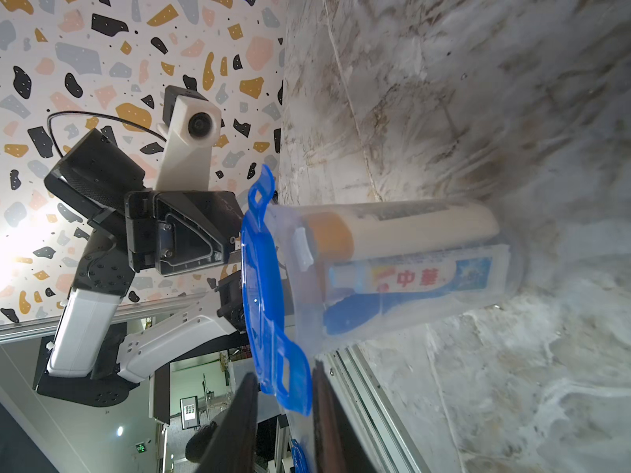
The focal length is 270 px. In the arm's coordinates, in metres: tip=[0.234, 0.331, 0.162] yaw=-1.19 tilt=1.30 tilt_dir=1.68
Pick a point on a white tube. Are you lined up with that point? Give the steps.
White tube: at (423, 278)
Spot straight below the gripper: (289, 385)
Error right in the image ≈ -0.031 m (measured in the arm's xy plane; from this camera angle, the point appears right of the landing spot)
Error up in the image ≈ 0.018 m
Image right, in the arm's axes = (cos(yaw), sin(yaw)) = (cos(-1.19), sin(-1.19)) = (0.372, -0.928)
Image up, in the arm's axes = (-sin(yaw), cos(yaw)) = (0.928, 0.372)
Move = error right · image right + error up · image up = -0.031 · (0.372, -0.928) + 0.018 · (0.928, 0.372) = (0.005, 0.035) m
Target = tip + move = (0.234, 0.331) + (0.005, 0.035) = (0.239, 0.366) m
Length of the move = √(0.005² + 0.035²) = 0.035 m
Lined up (within 0.02 m)? 0.035 ≥ 0.02, so no
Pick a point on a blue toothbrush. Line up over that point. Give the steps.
Blue toothbrush: at (353, 315)
Spot straight below the gripper: (289, 385)
Error right in the image ≈ -0.027 m (measured in the arm's xy plane; from this camera angle, the point appears right of the landing spot)
Error up in the image ≈ 0.006 m
Image right, in the arm's axes = (cos(yaw), sin(yaw)) = (cos(-1.19), sin(-1.19)) = (0.372, -0.928)
Image up, in the arm's axes = (-sin(yaw), cos(yaw)) = (0.928, 0.372)
Move = error right · image right + error up · image up = -0.027 · (0.372, -0.928) + 0.006 · (0.928, 0.372) = (-0.004, 0.027) m
Target = tip + move = (0.234, 0.331) + (-0.004, 0.027) = (0.230, 0.358) m
Length of the move = √((-0.004)² + 0.027²) = 0.027 m
Lined up before moving (within 0.02 m)? 0.027 ≥ 0.02, so no
